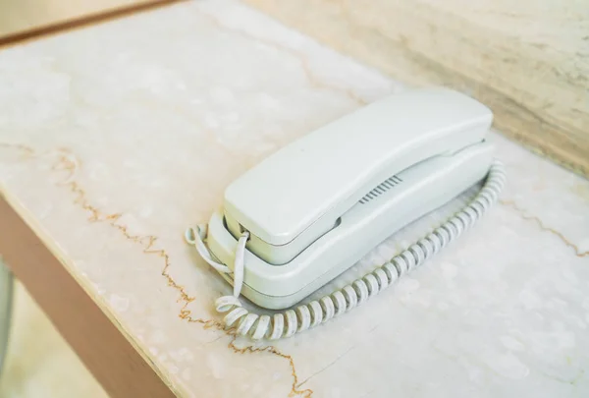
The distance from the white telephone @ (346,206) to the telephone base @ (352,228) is 1.5 cm.
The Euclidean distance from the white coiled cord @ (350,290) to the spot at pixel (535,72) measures 22.0 cm.
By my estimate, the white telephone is 46.9 cm from the camera.
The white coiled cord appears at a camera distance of 46.9 cm.
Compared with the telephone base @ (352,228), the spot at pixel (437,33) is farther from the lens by 14.0 cm.
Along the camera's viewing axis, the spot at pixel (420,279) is 49.7 cm out.
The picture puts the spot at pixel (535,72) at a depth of 56.6 cm.
